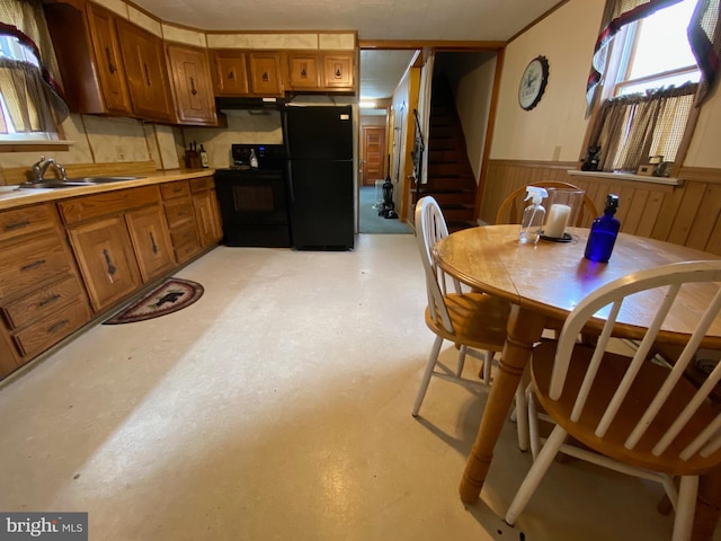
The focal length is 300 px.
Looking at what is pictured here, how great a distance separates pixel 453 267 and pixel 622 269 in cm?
52

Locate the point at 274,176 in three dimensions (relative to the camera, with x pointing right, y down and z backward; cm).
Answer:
(-94, -102, -326)

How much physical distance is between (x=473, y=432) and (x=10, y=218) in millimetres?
2374

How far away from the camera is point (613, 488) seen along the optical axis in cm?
107

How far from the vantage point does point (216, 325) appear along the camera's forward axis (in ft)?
6.66

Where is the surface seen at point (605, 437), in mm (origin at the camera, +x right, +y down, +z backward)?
(597, 408, -730)

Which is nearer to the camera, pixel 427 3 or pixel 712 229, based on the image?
pixel 712 229

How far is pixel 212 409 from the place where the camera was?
1.38m

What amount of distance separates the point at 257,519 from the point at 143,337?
1.43 metres

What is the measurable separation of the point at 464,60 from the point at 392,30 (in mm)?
2007

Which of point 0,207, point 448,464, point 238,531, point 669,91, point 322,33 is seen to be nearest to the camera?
point 238,531

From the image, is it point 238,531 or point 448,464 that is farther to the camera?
point 448,464

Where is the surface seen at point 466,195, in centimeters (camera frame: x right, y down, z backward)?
(155, -109, -436)

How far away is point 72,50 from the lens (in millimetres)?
2219

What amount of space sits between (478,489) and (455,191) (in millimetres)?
3973

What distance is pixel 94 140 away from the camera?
2.54 meters

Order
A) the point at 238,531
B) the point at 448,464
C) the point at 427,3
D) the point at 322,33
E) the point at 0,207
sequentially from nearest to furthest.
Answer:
1. the point at 238,531
2. the point at 448,464
3. the point at 0,207
4. the point at 427,3
5. the point at 322,33

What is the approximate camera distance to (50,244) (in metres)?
1.65

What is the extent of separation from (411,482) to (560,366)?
70 centimetres

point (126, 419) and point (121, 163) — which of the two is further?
point (121, 163)

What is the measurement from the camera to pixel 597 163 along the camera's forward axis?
227 cm

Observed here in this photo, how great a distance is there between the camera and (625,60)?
2104mm

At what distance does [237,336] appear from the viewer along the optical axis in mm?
1910
